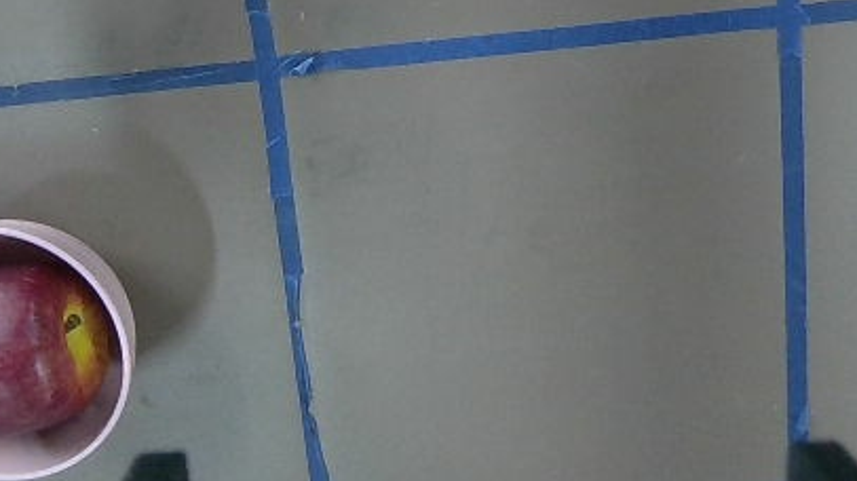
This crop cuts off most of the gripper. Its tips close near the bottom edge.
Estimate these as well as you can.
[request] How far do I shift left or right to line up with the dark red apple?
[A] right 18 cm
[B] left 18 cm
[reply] B
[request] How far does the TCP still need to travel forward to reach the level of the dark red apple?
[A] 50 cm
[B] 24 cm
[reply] B
